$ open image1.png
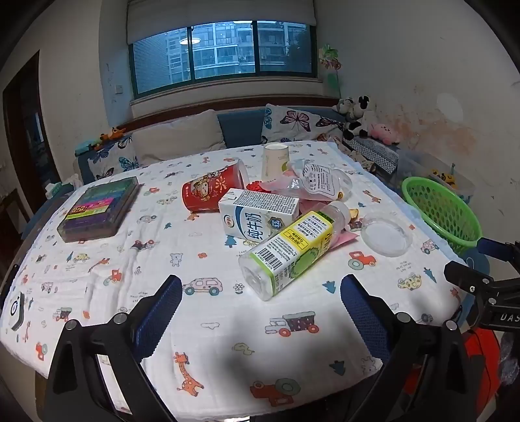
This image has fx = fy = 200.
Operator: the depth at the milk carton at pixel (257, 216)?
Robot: Somewhere near 26.4cm.
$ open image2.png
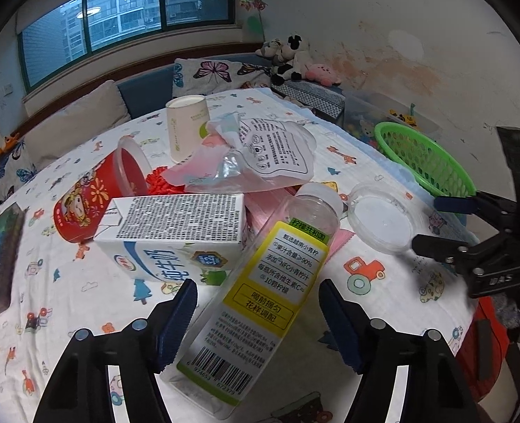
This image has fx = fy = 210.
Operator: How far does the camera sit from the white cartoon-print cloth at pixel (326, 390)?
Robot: 10.4cm, roughly.
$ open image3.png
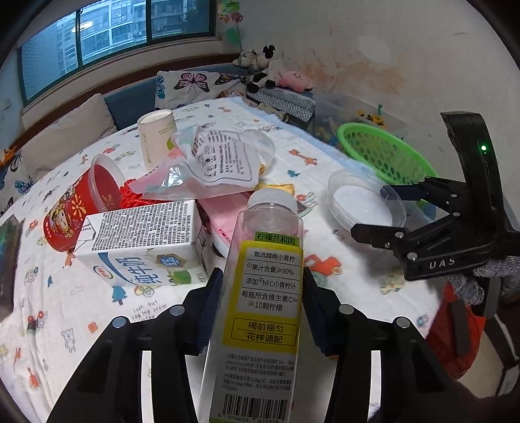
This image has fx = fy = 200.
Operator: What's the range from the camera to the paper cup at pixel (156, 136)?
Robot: Roughly 22.9cm from the viewpoint.
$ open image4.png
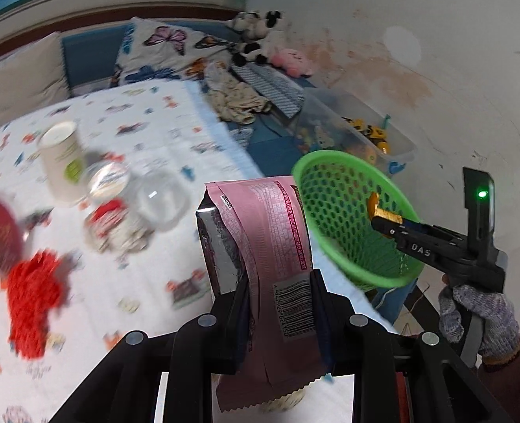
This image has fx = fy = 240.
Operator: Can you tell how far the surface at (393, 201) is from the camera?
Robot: 43.6cm, roughly.
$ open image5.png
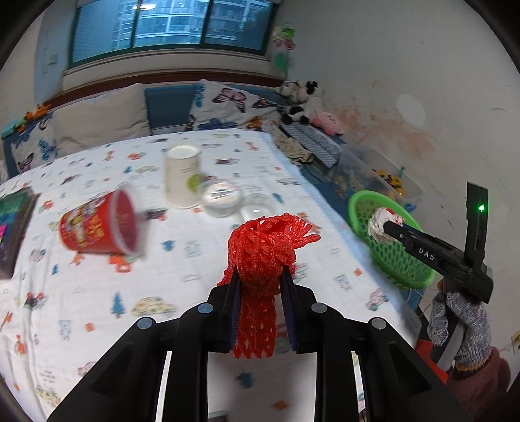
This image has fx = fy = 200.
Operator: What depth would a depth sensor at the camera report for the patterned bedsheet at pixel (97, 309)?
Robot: Close to 15.9cm.
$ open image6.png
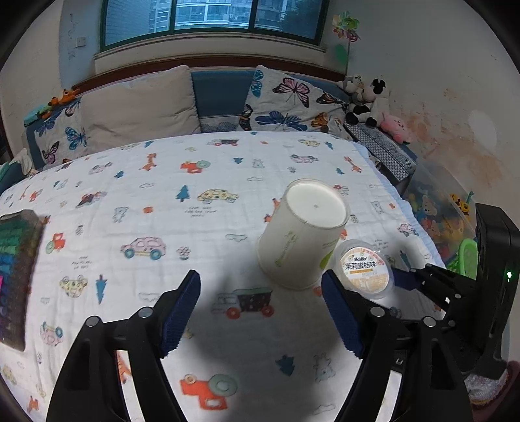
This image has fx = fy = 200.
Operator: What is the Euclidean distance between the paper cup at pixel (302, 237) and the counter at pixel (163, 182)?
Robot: I get 21.6cm.
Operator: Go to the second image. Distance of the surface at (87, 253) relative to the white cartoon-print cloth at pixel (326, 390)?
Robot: Best guess: 26.1cm.
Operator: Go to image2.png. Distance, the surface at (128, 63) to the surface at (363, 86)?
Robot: Roughly 164.9cm.
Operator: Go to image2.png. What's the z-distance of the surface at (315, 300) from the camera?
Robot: 15.3cm or so.
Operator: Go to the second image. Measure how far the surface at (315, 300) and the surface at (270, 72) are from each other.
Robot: Approximately 140.0cm.
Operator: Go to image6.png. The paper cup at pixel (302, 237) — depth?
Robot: Close to 13.8cm.
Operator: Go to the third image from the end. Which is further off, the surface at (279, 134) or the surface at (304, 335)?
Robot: Probably the surface at (279, 134).
